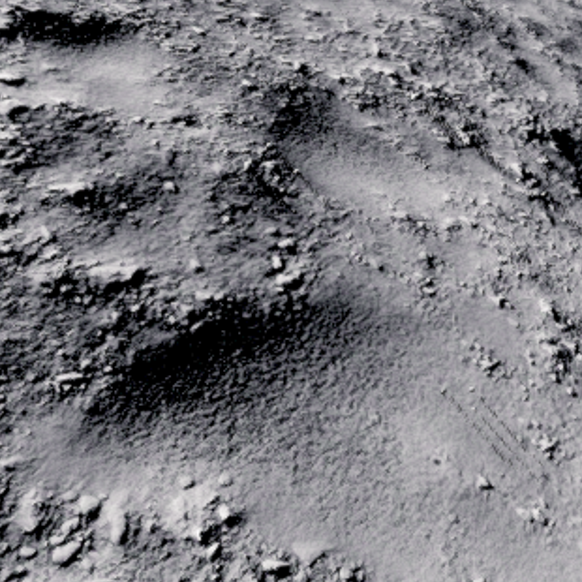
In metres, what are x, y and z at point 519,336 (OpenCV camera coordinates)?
(0.94, 0.21, 2.56)

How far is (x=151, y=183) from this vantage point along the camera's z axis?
7.77ft

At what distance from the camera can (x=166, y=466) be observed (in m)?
1.50

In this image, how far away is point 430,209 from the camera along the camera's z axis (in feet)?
10.0

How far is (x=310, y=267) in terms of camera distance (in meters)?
2.36

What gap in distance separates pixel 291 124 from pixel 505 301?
134 cm

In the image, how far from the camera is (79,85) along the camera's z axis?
2676mm

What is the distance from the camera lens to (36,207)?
2.03 m

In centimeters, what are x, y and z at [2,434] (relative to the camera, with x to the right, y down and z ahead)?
(-71, 35, 140)

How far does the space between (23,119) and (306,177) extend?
1.18 m

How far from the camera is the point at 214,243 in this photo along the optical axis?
2.25m

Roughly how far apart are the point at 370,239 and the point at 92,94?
51.5 inches

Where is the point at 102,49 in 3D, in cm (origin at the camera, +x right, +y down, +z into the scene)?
(-88, -107, 298)

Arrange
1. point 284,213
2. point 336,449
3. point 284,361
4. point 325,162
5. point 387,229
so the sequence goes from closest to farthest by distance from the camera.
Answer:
1. point 336,449
2. point 284,361
3. point 284,213
4. point 387,229
5. point 325,162

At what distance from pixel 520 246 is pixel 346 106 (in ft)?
4.03

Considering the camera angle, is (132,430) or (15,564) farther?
(132,430)

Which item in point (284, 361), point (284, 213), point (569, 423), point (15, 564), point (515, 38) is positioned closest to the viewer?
point (15, 564)

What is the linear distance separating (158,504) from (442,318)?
1.44m

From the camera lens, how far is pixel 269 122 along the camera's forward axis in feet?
10.1

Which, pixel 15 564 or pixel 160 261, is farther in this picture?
pixel 160 261

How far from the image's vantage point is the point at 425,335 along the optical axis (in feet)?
7.63

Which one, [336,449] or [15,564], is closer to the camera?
[15,564]

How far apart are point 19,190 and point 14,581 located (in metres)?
1.34
